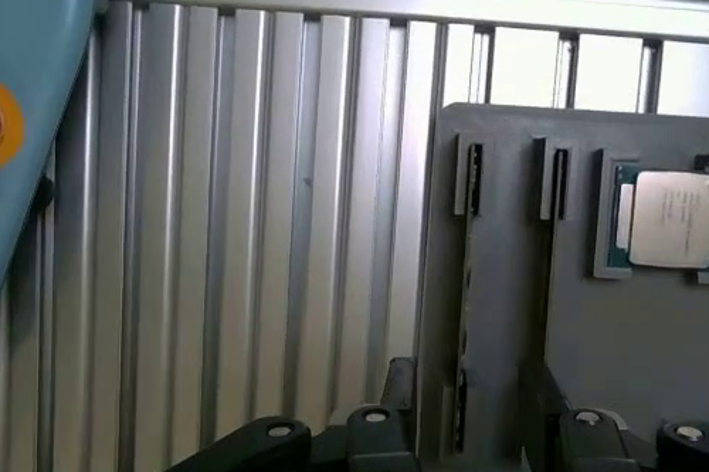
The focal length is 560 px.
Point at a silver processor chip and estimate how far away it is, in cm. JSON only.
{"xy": [674, 204], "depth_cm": 24.4}
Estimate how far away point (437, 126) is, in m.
0.259
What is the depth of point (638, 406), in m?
0.264
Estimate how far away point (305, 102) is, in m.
0.265
